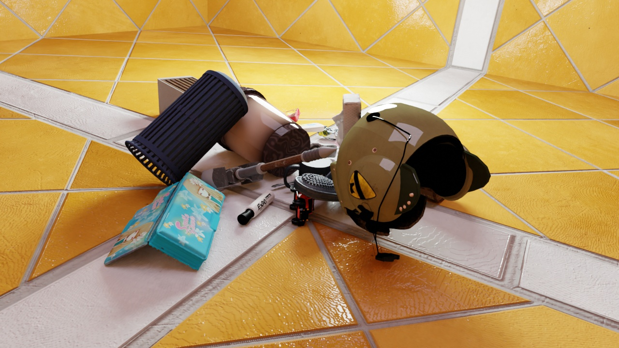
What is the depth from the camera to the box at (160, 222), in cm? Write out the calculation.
Edge pixels: (104, 264), (224, 194)
True size across the view ≈ 24.7 cm
Apparent size = sqrt((224 - 104)^2 + (264 - 194)^2) = 139 px
Focal length ≈ 440 px
Distance = focal length * true size / apparent size = 440 * 24.7 / 139 = 78.2 cm
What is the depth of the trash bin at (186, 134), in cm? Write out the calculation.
Edge pixels: (233, 80), (145, 168)
True size across the view ≈ 26.8 cm
Apparent size = sqrt((233 - 145)^2 + (168 - 80)^2) = 124 px
Distance = focal length * true size / apparent size = 440 * 26.8 / 124 = 95.1 cm
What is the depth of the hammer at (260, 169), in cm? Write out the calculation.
Edge pixels: (202, 179), (335, 152)
True size across the view ≈ 26.6 cm
Apparent size = sqrt((335 - 202)^2 + (179 - 152)^2) = 136 px
Distance = focal length * true size / apparent size = 440 * 26.6 / 136 = 86.1 cm
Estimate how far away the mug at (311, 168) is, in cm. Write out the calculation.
Edge pixels: (283, 178), (330, 167)
True size across the view ≈ 10.7 cm
Apparent size = sqrt((330 - 283)^2 + (178 - 167)^2) = 48 px
Distance = focal length * true size / apparent size = 440 * 10.7 / 48 = 98.1 cm
